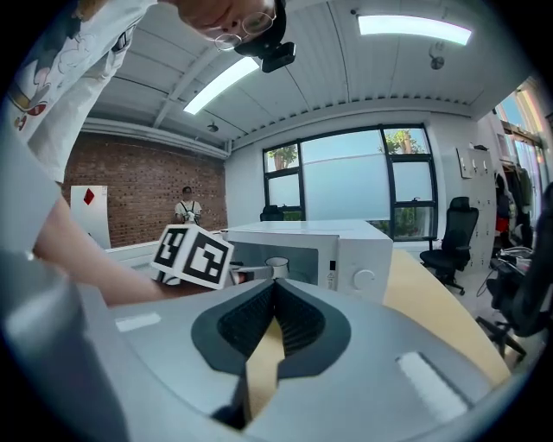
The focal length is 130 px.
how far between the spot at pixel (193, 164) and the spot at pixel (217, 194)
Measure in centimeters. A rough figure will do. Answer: 91 cm.
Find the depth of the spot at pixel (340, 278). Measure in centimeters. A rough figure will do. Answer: 21 cm.
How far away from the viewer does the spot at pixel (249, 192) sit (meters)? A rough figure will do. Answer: 2.92 m.
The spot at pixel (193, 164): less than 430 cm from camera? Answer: Yes.
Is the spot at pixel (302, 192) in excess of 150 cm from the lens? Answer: Yes.
